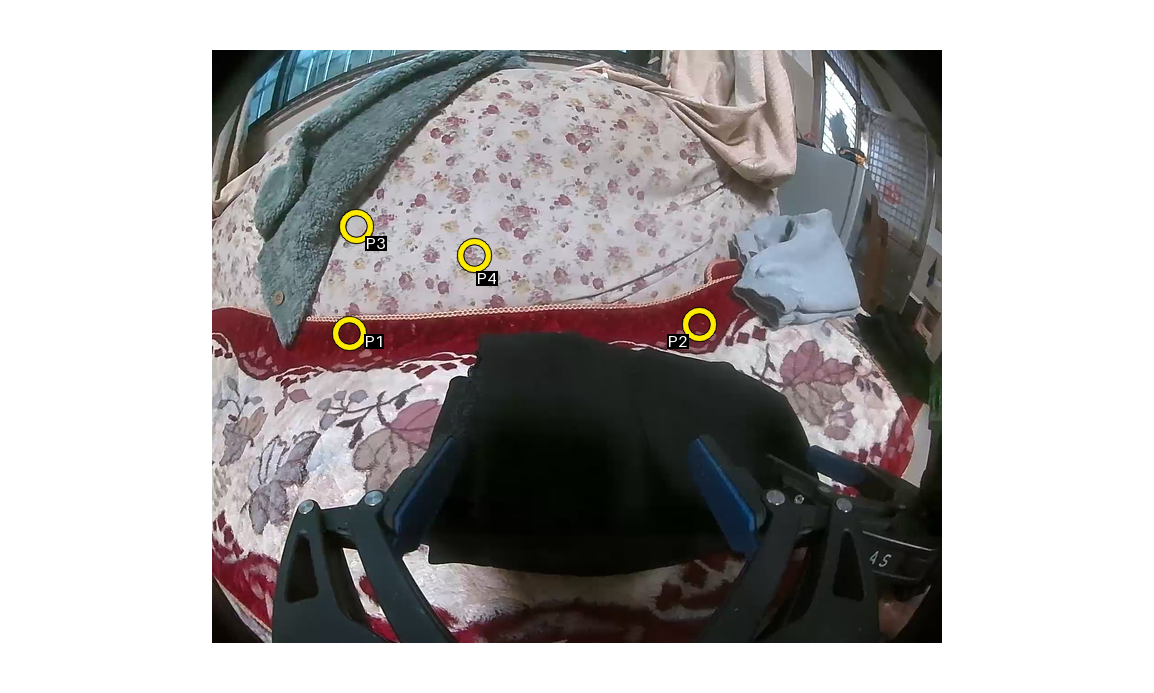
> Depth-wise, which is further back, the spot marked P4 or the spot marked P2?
The spot marked P2 is further away.
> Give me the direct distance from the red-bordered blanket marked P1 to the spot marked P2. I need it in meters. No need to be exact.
Approximately 0.62 m.
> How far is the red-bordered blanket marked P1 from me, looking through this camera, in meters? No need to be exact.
It's roughly 0.36 m from the lens.
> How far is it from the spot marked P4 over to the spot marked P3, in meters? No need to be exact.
Somewhere around 0.25 m.
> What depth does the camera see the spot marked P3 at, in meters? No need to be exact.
It's 0.35 m away.
